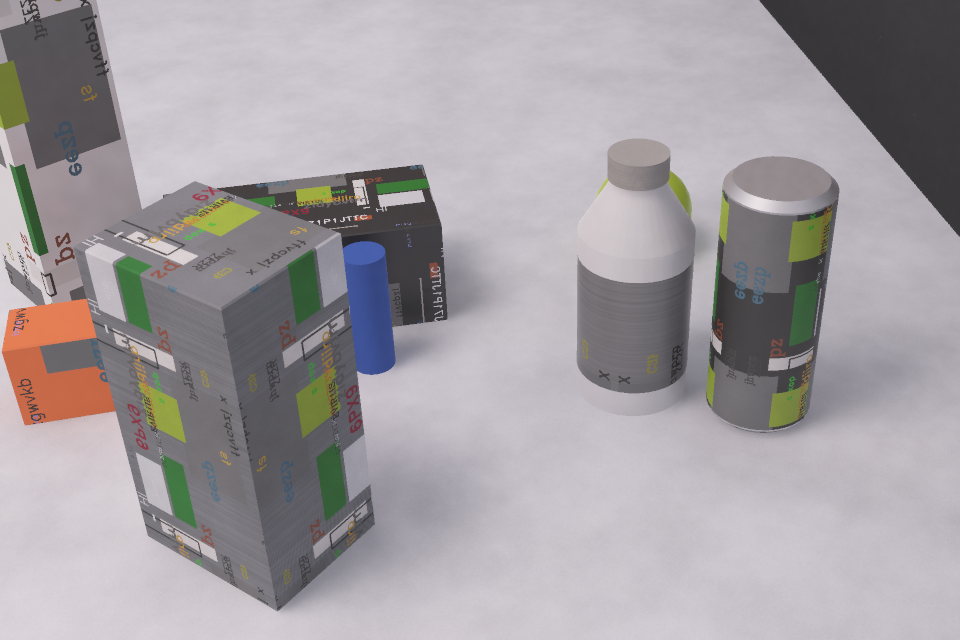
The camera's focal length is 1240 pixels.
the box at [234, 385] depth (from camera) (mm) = 475
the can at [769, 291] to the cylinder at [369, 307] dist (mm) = 211
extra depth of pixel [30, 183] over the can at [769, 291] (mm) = 111
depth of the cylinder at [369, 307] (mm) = 663
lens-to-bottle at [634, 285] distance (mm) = 604
